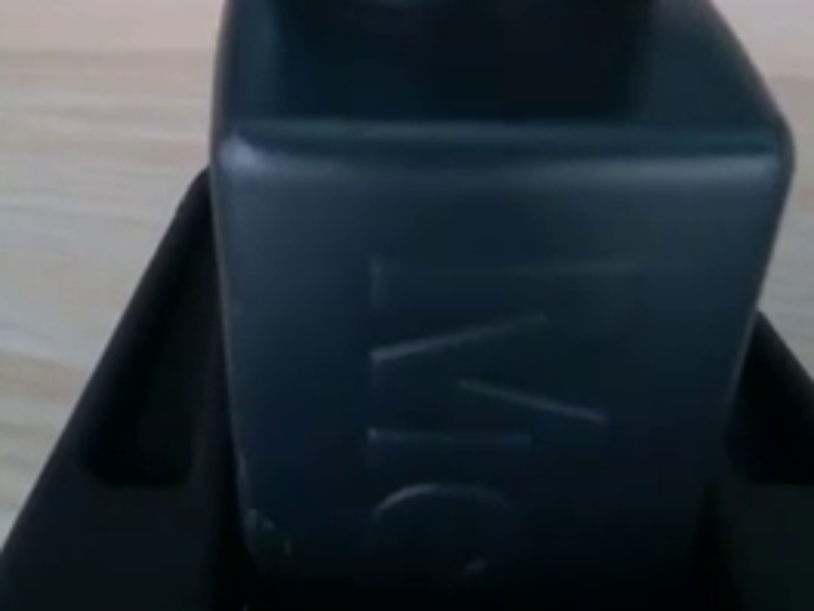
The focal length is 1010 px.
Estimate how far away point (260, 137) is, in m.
0.060
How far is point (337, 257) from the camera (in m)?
0.063
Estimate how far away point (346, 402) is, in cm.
6.9
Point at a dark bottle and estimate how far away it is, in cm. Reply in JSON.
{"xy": [501, 143], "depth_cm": 6.0}
